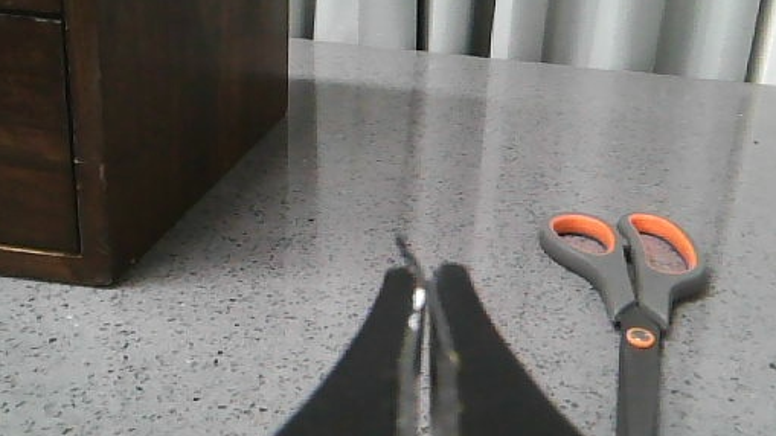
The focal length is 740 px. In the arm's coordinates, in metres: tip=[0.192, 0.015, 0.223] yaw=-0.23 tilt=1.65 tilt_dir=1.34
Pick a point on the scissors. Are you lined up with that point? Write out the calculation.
Scissors: pixel (630, 293)
Where the gripper would land, going straight down: below the image
Gap right in the image ~ 0.088 m
Gap up in the image ~ 0.185 m
Image right, in the arm's axes = (cos(yaw), sin(yaw)) = (cos(-0.23), sin(-0.23)) = (0.974, -0.228)
Image up, in the arm's axes = (-sin(yaw), cos(yaw)) = (0.228, 0.974)
Move = gap right * image right + gap up * image up = 0.088 * (0.974, -0.228) + 0.185 * (0.228, 0.974) = (0.128, 0.160) m
Goal = tip + move = (0.192, 0.015) + (0.128, 0.160) = (0.320, 0.175) m
Length of the move = sqrt(0.128**2 + 0.160**2) = 0.205 m
Lined up (within 0.02 m)? 0.205 >= 0.02, so no
